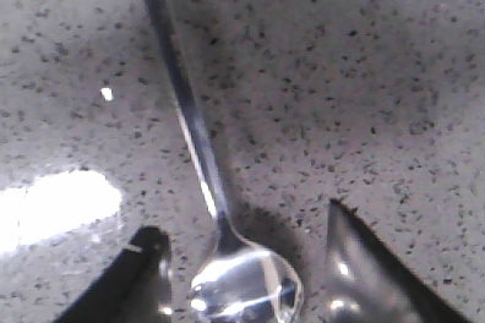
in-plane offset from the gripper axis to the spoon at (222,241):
Left by 1.0 centimeters, down by 3.8 centimeters.
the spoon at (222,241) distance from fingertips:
7.7 centimeters.
